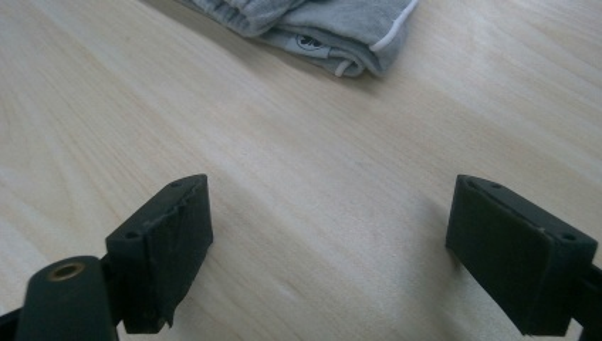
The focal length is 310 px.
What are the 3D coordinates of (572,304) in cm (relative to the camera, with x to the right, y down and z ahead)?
(5.9, 2.9, 6.6)

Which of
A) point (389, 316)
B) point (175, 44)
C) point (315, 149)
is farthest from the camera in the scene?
point (175, 44)

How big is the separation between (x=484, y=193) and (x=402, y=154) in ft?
0.191

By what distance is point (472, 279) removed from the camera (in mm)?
120

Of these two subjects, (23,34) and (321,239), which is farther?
(23,34)

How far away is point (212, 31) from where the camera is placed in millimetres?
170

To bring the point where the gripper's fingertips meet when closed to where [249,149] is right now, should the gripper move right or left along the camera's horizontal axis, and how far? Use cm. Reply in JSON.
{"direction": "left", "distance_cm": 3.2}

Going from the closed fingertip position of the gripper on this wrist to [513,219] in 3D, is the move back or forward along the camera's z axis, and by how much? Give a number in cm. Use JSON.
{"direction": "back", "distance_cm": 3.8}

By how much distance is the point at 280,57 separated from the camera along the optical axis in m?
0.162

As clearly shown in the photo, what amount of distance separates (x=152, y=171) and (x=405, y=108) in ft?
0.401

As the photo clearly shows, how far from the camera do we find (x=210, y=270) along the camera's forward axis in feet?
0.404

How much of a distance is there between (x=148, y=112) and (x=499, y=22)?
19.4 cm

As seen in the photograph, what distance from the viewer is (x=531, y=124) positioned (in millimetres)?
145

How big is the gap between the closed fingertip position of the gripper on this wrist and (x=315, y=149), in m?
0.034

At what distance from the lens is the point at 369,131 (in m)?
0.145

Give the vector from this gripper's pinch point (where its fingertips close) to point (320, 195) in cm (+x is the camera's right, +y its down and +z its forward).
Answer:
(0.0, 0.4, 2.1)

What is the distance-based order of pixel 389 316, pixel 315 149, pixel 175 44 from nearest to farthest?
pixel 389 316, pixel 315 149, pixel 175 44

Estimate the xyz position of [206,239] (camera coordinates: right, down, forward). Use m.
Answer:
(-0.028, 0.020, 0.091)

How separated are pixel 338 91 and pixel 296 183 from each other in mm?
53

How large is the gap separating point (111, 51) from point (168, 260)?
0.478 feet

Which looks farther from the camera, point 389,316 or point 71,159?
point 71,159

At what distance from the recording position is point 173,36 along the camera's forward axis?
17.0 cm

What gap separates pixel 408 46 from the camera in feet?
0.539

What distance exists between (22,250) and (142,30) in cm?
12.3

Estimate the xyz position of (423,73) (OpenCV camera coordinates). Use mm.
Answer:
(63, -50, 158)

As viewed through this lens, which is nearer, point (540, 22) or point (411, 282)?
point (411, 282)

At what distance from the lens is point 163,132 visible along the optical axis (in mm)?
147
